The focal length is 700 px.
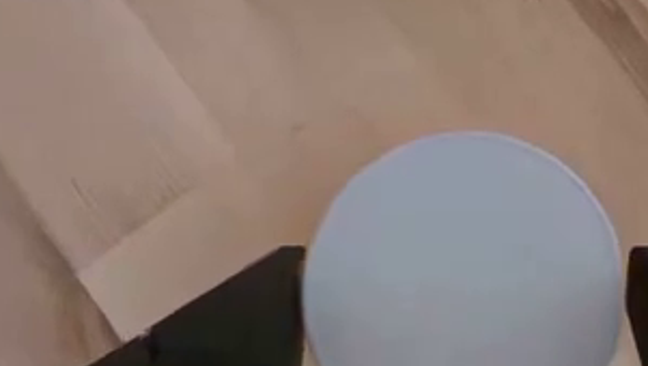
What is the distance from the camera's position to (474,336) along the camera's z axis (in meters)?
0.10

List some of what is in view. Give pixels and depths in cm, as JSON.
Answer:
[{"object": "white-capped bottle", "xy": [463, 289], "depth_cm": 10.0}]

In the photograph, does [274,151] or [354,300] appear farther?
[274,151]

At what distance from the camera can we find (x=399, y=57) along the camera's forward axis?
0.16 metres

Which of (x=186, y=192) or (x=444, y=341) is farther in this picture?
(x=186, y=192)

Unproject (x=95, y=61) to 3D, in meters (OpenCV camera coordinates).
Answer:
(-0.052, -0.028, 0.167)

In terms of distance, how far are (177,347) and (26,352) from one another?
0.11m

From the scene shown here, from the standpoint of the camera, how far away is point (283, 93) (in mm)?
162

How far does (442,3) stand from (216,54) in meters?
0.05

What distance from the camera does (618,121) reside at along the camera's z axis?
0.15 metres

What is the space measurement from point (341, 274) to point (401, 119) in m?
0.07

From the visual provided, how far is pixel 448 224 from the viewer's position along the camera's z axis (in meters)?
0.10

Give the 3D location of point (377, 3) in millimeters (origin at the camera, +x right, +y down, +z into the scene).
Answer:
(13, -42, 160)

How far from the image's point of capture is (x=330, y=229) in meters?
0.10

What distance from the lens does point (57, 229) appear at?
16.8cm

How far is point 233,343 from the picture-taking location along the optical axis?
0.07 m
